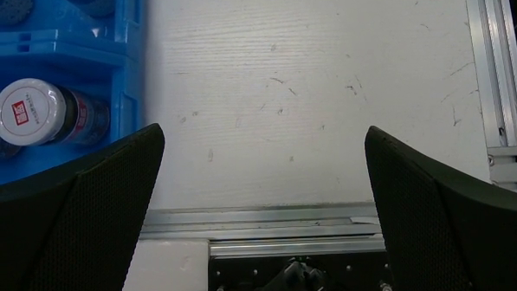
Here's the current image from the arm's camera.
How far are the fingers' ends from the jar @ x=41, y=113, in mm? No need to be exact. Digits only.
255
